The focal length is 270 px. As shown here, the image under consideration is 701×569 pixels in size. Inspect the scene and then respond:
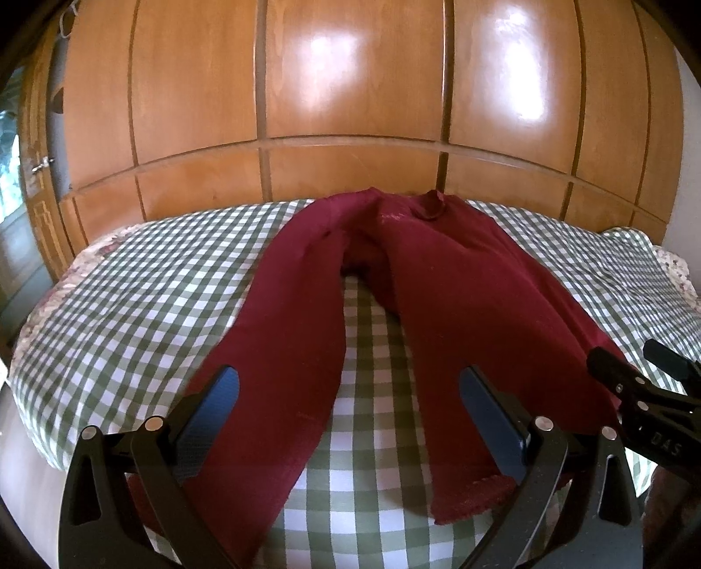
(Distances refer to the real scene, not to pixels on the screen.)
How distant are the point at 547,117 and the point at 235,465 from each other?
2.670 ft

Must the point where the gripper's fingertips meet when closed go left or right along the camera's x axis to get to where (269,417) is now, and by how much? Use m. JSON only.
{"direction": "left", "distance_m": 0.055}

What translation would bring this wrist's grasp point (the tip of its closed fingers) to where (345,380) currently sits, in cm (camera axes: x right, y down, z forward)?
(-0.2, 3.4, 7.8)

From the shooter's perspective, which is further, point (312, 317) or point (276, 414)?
point (312, 317)

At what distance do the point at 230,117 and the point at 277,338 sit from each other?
0.53m

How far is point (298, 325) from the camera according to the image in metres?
0.24

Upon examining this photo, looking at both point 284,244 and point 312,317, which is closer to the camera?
point 312,317

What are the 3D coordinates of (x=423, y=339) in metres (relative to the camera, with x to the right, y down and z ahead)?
(0.055, 0.034, 0.195)

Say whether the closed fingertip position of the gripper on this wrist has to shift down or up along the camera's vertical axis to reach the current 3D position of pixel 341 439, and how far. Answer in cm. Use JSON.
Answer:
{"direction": "down", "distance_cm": 6.3}

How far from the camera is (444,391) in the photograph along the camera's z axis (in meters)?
0.16

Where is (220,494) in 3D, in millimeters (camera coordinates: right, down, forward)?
(-78, 123, 117)

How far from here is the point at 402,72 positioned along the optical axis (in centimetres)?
40.7

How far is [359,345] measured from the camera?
0.24m

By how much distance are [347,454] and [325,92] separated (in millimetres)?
595

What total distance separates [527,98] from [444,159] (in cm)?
28.0

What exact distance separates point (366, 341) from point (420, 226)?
16.6 centimetres

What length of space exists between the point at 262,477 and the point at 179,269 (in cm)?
32.1

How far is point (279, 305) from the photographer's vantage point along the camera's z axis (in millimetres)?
264

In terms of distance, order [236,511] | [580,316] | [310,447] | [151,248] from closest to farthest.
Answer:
[236,511] → [310,447] → [580,316] → [151,248]

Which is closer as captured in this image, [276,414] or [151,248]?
[276,414]

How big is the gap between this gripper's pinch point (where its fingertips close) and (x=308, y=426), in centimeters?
7.0

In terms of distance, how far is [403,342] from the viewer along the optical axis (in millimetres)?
244

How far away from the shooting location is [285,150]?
52.0 centimetres

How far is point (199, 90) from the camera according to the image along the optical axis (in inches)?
16.12

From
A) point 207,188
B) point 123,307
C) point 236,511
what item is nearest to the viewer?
point 236,511

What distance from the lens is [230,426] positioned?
0.527ft

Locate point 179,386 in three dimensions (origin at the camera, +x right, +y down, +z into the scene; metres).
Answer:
(-0.144, 0.079, 0.188)
